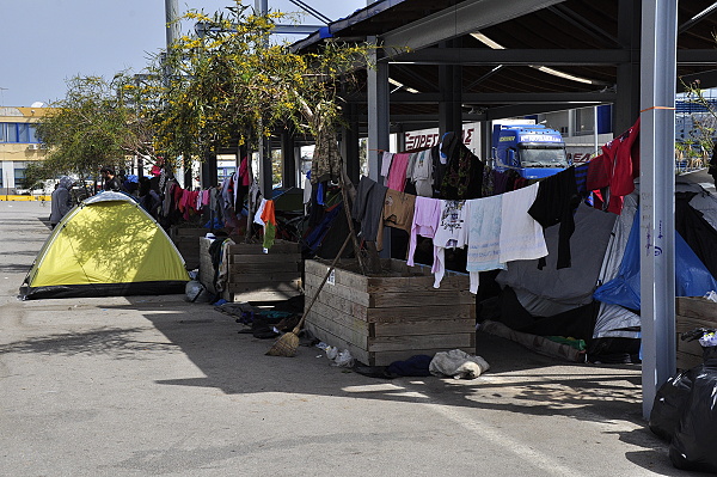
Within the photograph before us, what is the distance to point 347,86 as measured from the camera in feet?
53.2

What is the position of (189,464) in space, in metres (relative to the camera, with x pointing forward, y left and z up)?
(5.41, 1.06, -1.41)

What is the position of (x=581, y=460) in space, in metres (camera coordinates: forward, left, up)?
(5.47, -1.41, -1.41)

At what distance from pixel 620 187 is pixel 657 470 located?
2.66 metres

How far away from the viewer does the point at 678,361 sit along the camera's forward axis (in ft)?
22.7

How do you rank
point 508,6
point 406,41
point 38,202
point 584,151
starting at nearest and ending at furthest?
point 508,6, point 406,41, point 584,151, point 38,202

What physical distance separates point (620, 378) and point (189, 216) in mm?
13586

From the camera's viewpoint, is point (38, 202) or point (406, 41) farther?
point (38, 202)

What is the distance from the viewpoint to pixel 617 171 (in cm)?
720

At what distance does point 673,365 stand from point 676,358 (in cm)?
59

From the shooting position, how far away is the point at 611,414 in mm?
6680

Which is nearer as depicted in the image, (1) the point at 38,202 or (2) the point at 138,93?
(2) the point at 138,93

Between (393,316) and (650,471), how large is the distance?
3394 millimetres

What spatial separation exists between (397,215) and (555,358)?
221 cm

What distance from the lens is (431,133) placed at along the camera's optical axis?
33000 mm

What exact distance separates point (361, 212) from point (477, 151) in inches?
837

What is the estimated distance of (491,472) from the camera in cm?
522

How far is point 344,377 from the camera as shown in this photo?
26.3ft

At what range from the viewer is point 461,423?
635 cm

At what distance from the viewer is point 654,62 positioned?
244 inches

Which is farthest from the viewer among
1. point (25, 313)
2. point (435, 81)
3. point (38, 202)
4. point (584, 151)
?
point (38, 202)

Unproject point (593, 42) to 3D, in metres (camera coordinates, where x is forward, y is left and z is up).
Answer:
(14.23, -3.86, 3.23)

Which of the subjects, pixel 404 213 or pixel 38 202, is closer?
pixel 404 213
